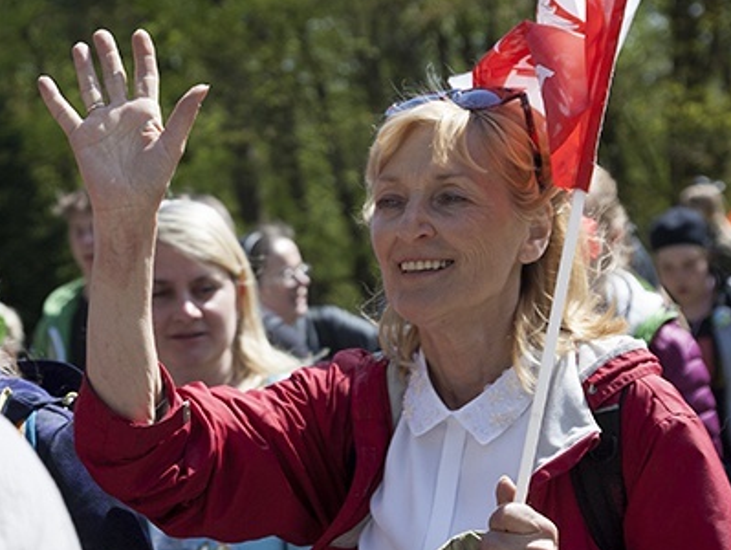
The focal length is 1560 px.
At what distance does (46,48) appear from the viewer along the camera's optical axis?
84.0 ft

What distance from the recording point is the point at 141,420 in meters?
2.77

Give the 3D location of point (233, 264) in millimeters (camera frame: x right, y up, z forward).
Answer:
(-372, 28, 4389)

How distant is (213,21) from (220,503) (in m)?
20.7

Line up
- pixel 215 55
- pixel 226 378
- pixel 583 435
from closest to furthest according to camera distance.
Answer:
1. pixel 583 435
2. pixel 226 378
3. pixel 215 55

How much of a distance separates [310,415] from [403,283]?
323mm

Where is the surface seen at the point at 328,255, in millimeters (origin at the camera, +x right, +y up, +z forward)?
(-616, 323, 26163)

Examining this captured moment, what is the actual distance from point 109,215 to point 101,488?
1.92 feet

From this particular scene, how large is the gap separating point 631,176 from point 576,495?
23.0 metres

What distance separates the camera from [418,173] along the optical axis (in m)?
3.05

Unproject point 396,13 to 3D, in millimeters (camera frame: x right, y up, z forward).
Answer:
(459, 3854, 22990)

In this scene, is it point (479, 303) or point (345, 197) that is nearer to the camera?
point (479, 303)

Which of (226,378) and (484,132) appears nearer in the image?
(484,132)

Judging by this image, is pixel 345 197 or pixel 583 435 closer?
pixel 583 435

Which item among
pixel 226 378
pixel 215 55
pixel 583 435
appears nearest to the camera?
pixel 583 435

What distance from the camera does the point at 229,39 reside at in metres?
23.3

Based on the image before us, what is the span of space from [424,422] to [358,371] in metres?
0.27

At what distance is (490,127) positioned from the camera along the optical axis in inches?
119

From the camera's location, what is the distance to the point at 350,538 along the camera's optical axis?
297 centimetres

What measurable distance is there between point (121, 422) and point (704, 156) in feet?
65.9

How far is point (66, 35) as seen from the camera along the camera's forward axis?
2441cm

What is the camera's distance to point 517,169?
304cm

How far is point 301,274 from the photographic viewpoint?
283 inches
